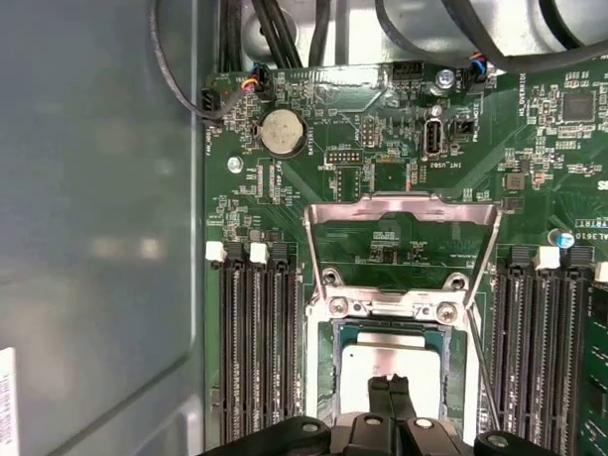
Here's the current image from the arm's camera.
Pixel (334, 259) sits 0.181 metres from the camera.
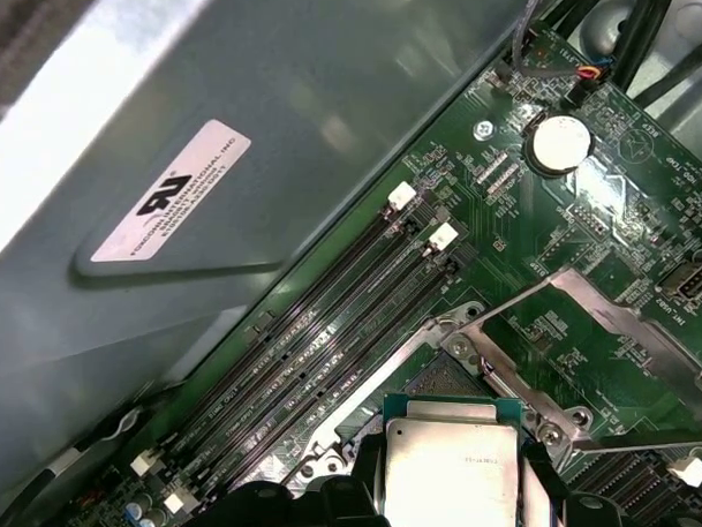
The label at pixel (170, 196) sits 0.074 metres from the camera.
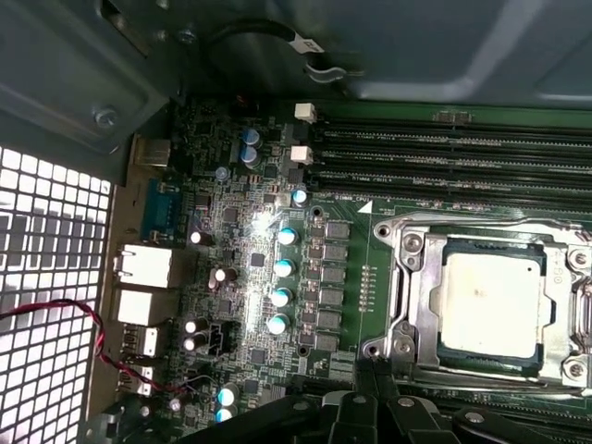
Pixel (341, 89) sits 0.176 metres from the camera.
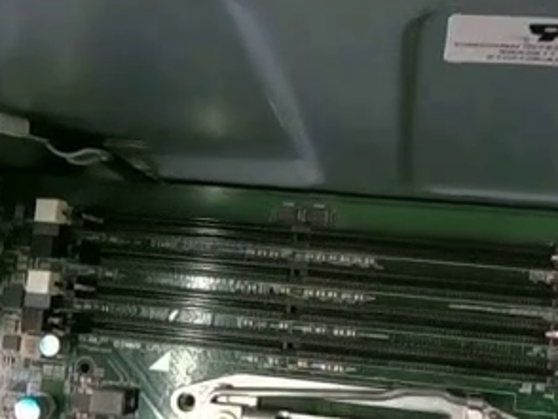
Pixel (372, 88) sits 0.129 metres from the camera.
